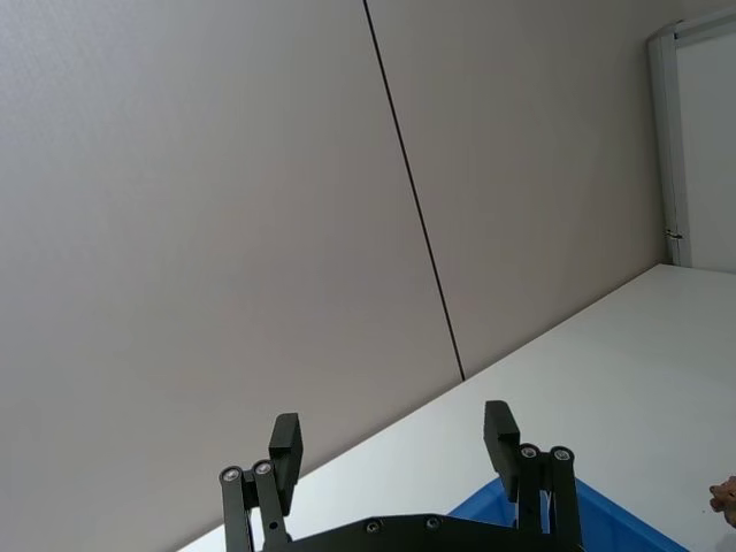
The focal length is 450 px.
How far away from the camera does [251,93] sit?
1.415 feet

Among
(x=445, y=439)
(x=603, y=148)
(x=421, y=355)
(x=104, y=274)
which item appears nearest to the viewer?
(x=104, y=274)

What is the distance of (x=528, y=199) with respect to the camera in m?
0.601

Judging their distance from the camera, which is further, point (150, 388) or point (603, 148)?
point (603, 148)

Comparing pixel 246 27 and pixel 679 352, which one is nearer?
pixel 246 27

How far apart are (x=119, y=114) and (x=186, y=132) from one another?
0.055 metres

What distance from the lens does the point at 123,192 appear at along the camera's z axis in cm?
39.4

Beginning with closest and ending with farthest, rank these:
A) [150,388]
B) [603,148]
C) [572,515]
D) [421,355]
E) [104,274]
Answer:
[572,515] → [104,274] → [150,388] → [421,355] → [603,148]

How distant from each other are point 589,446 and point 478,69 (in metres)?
0.430

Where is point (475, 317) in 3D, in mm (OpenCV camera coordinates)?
(138, 64, 593)

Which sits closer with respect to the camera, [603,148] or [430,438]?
[430,438]

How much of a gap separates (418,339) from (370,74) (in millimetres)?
310

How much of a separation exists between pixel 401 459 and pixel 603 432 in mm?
205

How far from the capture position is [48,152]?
36.6 cm

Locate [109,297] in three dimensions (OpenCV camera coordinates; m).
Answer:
(-0.232, 0.025, 0.401)

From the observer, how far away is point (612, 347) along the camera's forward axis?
56.9 cm

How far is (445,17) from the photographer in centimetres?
50.8

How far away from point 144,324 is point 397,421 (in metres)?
0.312

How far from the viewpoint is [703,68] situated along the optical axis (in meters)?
0.582

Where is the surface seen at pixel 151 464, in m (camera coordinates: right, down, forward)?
(-0.211, 0.188, 0.433)

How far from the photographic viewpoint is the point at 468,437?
1.618 feet

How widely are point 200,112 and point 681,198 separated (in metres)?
0.662

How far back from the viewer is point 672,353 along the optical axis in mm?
524
